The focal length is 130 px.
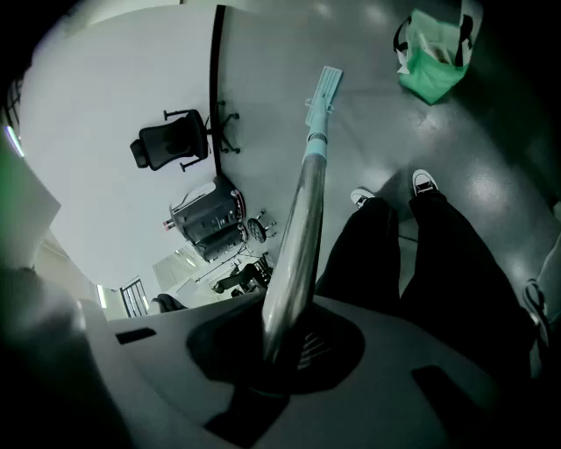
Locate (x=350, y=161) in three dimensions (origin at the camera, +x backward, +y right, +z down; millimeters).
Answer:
(-626, 368, -337)

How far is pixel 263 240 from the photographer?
161.4cm

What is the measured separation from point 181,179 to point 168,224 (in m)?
0.709

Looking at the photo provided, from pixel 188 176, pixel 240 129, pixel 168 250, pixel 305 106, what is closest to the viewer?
pixel 305 106

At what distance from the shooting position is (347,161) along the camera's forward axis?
638 mm

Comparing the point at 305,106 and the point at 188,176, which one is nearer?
the point at 305,106

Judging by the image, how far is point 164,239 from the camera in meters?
2.183

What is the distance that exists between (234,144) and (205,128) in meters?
0.458

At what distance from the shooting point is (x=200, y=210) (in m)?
1.710

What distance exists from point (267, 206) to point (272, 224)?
24.1 cm

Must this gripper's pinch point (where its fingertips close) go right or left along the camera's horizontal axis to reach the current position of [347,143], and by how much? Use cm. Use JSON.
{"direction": "right", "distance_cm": 35.2}

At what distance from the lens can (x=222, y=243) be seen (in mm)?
2499

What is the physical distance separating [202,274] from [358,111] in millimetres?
3118

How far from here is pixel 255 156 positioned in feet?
4.091

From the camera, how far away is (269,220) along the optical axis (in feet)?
5.469

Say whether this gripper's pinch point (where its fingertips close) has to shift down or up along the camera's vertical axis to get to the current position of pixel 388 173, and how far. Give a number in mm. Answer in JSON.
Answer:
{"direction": "up", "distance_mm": 297}

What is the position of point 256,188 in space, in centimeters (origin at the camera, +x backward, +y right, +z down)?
(-154.0, -30.1, -42.6)

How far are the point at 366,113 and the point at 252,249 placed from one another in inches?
117.44

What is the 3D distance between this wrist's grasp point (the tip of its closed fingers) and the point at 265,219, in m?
1.664

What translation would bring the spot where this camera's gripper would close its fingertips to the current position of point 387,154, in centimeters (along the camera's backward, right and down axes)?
(-36.5, 49.2, -37.4)

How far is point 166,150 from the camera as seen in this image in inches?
44.90

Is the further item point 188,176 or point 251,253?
point 251,253

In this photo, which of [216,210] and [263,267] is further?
[263,267]

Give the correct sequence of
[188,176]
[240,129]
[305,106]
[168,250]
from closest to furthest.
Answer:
[305,106] < [240,129] < [188,176] < [168,250]

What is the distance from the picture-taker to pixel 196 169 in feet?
5.799

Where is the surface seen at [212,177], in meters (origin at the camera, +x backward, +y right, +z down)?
(-2.068, -1.190, -0.811)

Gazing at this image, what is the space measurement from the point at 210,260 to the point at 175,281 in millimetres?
2429
